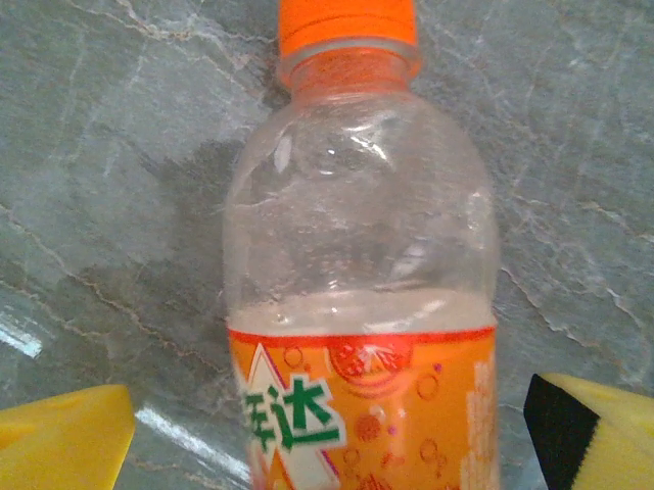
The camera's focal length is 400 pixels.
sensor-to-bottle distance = 0.074 m.
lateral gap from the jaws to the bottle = Right by 0.006 m.
